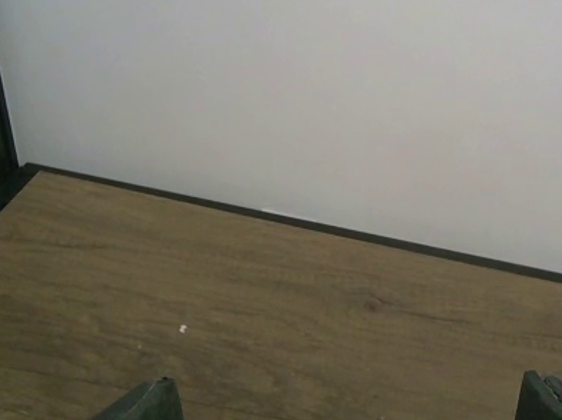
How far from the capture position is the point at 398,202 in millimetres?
615

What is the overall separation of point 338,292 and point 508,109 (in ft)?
0.804

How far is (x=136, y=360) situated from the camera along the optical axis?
47.0 centimetres

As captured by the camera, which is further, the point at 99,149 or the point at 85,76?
the point at 99,149

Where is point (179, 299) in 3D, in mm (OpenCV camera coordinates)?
(-91, 81, 525)

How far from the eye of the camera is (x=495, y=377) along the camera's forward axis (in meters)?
0.490

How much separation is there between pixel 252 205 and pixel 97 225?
167 millimetres

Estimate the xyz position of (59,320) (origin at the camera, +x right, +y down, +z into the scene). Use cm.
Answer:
(-18.4, 9.3, 49.2)

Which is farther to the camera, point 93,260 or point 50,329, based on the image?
point 93,260

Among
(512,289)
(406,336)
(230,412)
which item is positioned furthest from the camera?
(512,289)

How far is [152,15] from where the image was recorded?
537mm

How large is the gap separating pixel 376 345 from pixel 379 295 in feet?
0.207

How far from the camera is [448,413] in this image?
458 millimetres

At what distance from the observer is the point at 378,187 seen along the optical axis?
0.609 metres

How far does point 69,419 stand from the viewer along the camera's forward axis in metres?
0.426

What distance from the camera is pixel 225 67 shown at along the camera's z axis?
55.6 centimetres

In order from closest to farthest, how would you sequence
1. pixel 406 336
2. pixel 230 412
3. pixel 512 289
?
1. pixel 230 412
2. pixel 406 336
3. pixel 512 289

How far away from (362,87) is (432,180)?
130 mm

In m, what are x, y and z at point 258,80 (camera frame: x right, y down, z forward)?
(-0.021, -0.127, 0.558)

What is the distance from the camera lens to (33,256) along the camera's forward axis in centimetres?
54.4

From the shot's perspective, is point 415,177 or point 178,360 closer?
point 178,360

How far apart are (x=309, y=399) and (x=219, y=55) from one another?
327 mm

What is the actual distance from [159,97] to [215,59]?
0.078 metres
